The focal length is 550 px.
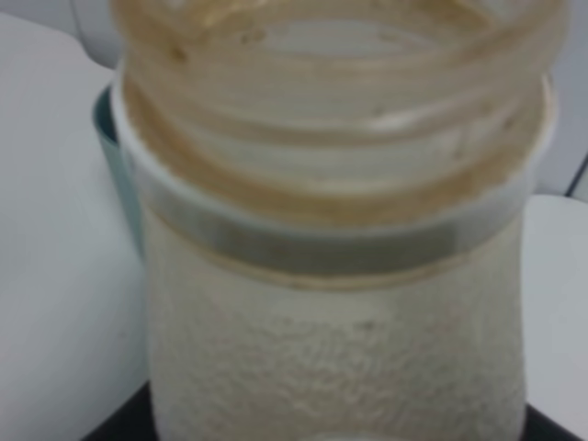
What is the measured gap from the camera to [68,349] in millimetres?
258

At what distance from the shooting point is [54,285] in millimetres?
284

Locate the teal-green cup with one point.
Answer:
(115,152)

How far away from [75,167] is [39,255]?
74 millimetres

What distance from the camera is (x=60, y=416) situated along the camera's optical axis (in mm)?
238

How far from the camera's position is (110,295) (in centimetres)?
28.1

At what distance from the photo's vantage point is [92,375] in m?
0.249

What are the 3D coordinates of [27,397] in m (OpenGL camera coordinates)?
(-0.116, -0.076, -0.245)

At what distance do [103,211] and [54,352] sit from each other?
3.68 inches

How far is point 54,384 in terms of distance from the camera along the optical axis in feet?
0.810

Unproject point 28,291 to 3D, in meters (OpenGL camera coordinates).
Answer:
(-0.133, -0.034, -0.281)

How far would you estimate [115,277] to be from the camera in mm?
289

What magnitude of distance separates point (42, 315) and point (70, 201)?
3.22 inches

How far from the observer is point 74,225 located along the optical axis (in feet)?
1.032

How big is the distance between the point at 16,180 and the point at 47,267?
0.262 feet
